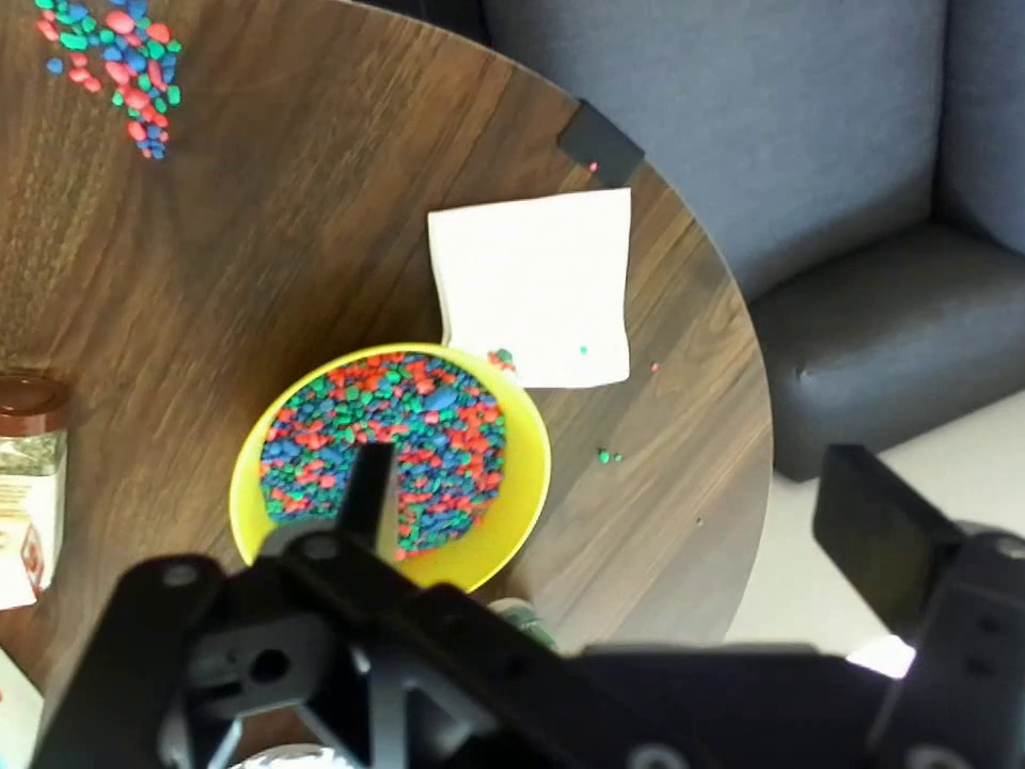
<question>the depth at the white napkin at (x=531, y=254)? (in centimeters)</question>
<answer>45.4</answer>
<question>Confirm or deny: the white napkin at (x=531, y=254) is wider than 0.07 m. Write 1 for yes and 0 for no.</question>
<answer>1</answer>
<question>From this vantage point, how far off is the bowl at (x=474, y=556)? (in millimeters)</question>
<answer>473</answer>
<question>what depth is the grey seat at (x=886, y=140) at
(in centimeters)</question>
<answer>124.3</answer>
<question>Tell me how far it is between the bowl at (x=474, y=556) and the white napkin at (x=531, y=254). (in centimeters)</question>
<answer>18.3</answer>
